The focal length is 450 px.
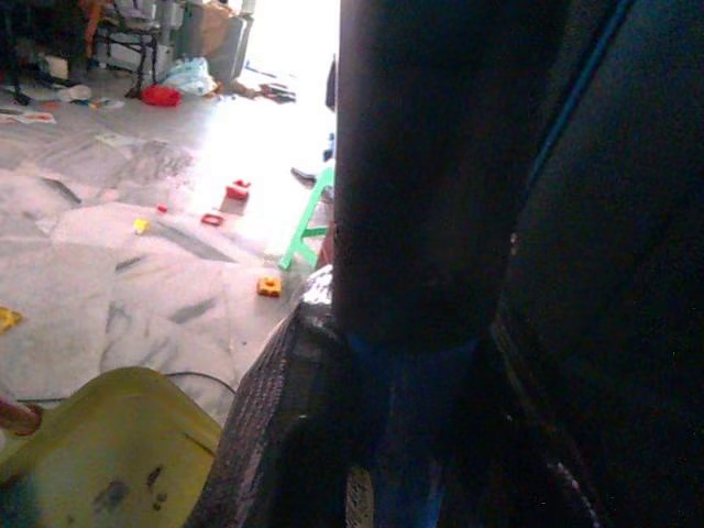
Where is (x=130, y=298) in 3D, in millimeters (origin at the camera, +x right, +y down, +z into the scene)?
(-615, 111, 1211)

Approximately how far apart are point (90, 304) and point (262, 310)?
451 mm

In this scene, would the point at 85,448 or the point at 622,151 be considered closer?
the point at 622,151

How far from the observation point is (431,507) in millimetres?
77

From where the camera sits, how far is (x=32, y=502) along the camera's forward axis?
476mm

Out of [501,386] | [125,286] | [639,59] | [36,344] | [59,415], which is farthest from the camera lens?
[125,286]

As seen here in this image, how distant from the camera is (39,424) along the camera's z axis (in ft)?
1.492

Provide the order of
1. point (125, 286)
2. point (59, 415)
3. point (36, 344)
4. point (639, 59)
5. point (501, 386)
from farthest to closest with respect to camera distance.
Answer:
point (125, 286), point (36, 344), point (59, 415), point (639, 59), point (501, 386)

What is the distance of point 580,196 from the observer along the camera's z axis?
1.444 ft

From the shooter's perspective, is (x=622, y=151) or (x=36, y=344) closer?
(x=622, y=151)

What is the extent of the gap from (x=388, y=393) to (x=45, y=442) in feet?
1.853

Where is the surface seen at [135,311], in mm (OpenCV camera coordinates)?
(-584, 143, 1178)

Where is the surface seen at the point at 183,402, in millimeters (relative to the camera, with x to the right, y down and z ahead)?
(-210, 175, 540)

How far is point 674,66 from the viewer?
377mm

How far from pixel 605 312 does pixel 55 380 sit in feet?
3.388

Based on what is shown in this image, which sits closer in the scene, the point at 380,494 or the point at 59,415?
the point at 380,494

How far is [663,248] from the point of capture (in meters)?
0.434

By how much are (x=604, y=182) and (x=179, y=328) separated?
106.1 cm

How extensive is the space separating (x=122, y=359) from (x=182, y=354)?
0.132m

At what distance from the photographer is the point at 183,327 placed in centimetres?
118.2

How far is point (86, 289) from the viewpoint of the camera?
1186 mm

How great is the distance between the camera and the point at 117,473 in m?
0.519
